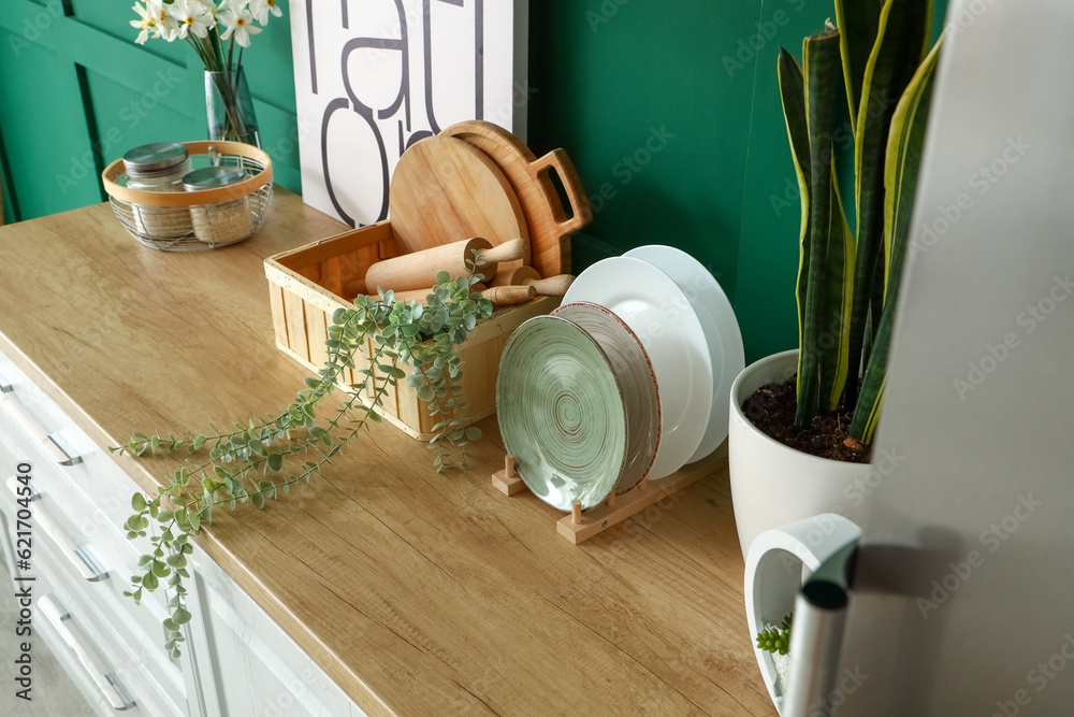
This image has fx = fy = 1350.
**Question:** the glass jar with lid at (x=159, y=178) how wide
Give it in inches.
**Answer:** Roughly 3.0 in

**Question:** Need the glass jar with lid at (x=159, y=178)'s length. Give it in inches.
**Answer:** Roughly 5.4 in

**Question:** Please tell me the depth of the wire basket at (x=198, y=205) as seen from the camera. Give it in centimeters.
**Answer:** Roughly 190.3 cm

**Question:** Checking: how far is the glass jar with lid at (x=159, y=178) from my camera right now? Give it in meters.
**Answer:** Roughly 1.911 m

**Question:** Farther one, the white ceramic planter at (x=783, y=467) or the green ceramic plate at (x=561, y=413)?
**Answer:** The green ceramic plate

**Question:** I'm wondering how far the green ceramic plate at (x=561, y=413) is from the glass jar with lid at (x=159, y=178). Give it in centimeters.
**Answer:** Roughly 81.4 cm

